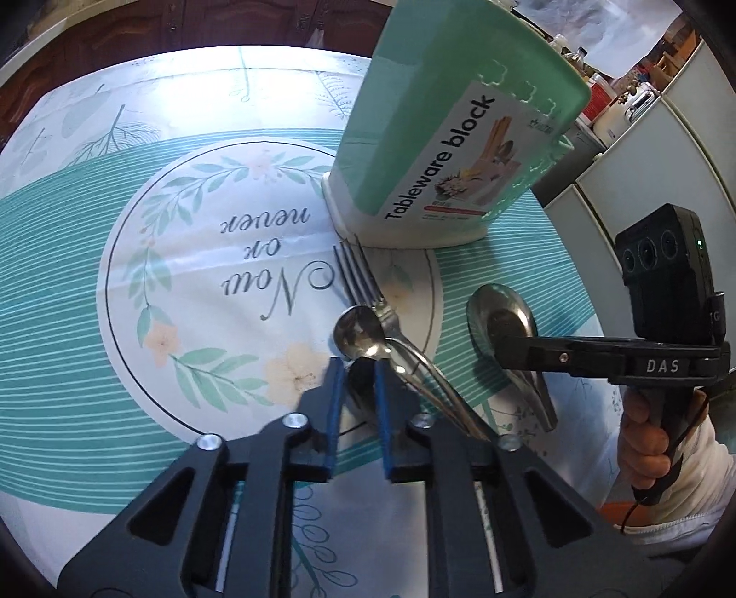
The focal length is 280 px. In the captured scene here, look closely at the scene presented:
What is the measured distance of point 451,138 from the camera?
9.4 cm

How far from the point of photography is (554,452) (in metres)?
0.142

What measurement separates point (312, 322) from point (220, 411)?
0.059m

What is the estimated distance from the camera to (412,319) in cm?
14.8

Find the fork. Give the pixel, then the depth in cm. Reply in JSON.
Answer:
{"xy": [368, 290], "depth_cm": 14.5}

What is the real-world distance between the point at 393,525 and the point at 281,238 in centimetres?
15.4

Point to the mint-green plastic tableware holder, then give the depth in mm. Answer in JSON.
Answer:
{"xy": [460, 115], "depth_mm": 83}

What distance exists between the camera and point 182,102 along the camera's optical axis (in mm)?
163

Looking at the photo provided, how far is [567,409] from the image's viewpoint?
16.2 cm

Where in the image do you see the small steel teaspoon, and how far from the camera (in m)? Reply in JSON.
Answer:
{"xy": [359, 334], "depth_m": 0.123}

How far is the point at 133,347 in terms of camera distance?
3.66 inches

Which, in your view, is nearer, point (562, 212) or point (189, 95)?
point (189, 95)

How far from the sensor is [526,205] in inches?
10.15

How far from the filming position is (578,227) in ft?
1.552

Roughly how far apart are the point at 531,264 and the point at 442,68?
0.645ft

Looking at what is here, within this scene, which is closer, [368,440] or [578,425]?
[368,440]

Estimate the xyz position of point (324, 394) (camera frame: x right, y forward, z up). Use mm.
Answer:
(-13, 92, -36)

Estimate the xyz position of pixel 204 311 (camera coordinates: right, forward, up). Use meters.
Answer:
(-0.071, 0.113, -0.010)

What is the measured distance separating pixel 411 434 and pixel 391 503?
6.3 centimetres

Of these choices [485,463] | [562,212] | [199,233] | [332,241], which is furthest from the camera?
[562,212]
